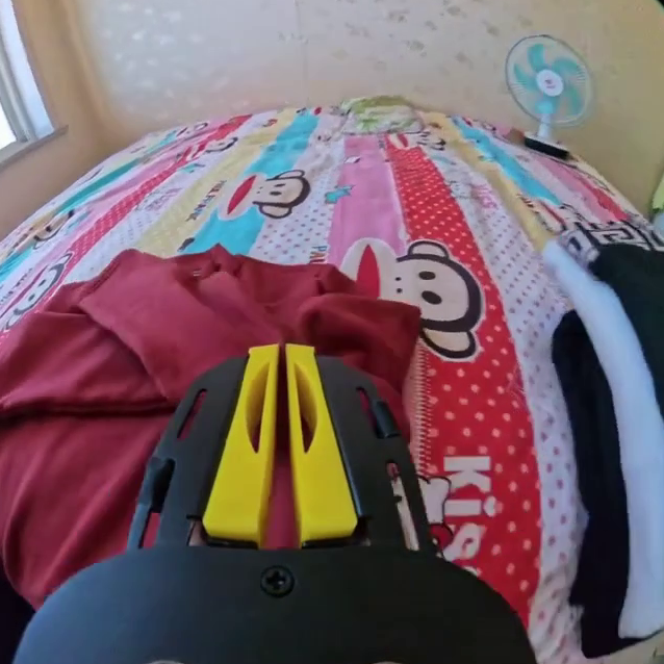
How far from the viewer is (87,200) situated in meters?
0.64

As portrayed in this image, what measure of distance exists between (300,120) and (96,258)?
100.0cm

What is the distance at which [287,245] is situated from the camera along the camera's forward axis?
1.363ft

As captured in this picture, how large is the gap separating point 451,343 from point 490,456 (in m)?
0.12

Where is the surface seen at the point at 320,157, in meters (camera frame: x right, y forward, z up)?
(-0.015, 0.682, 0.446)

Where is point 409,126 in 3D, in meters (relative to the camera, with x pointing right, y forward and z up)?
(0.292, 0.864, 0.699)

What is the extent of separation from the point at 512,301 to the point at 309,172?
1.616 feet

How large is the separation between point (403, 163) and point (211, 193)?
1.472 feet

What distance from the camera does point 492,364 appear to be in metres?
0.27

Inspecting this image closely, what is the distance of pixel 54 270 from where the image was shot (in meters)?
0.41

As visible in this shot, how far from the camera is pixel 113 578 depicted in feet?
0.10

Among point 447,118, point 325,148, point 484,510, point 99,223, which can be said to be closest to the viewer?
point 484,510

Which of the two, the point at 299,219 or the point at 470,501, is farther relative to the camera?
the point at 299,219

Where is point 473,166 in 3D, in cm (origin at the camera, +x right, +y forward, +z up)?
(38.1, 66.3, 42.9)

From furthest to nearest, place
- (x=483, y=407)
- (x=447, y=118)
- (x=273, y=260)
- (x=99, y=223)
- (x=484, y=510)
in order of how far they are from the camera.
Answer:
(x=447, y=118) → (x=99, y=223) → (x=273, y=260) → (x=483, y=407) → (x=484, y=510)

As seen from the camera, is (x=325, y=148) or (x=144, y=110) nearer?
(x=325, y=148)

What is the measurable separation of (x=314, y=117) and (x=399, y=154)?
0.61 metres

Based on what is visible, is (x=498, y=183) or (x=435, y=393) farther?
(x=498, y=183)

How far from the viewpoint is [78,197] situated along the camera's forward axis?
0.68m

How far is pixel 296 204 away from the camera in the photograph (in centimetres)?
50.0

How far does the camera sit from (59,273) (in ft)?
1.31

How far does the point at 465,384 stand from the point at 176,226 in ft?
1.70

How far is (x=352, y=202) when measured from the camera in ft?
1.63
